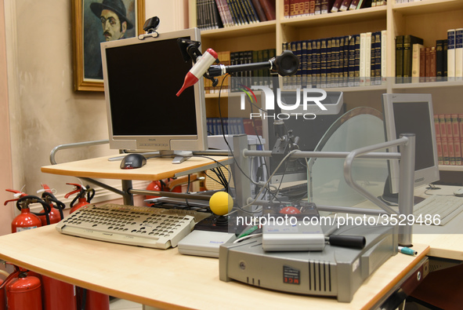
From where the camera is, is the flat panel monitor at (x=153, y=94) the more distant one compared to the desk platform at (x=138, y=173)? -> yes
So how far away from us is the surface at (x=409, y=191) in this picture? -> 1.93 metres
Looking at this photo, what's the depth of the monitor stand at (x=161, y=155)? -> 2.44 metres
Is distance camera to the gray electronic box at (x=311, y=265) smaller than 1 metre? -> no
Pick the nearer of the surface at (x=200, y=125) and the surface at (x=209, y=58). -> the surface at (x=209, y=58)
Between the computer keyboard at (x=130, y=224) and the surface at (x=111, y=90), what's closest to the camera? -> the computer keyboard at (x=130, y=224)
